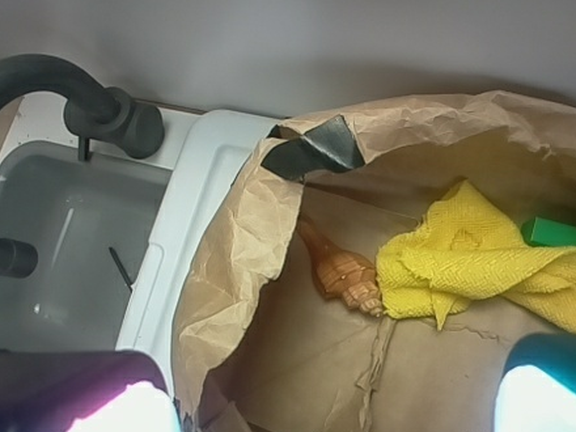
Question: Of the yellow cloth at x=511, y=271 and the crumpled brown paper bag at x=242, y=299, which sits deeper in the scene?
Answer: The yellow cloth

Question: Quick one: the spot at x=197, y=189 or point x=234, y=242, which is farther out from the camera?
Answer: The spot at x=197, y=189

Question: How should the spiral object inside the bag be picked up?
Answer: Gently, avoiding excessive gripping force.

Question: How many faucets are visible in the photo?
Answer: There is one faucet visible.

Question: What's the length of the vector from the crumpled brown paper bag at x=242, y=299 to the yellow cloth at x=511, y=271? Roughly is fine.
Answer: 14 centimeters

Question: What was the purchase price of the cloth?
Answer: The photo cannot show its price.

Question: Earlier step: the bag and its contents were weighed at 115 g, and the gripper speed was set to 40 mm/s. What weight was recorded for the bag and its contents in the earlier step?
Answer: The recorded weight was 115 g.

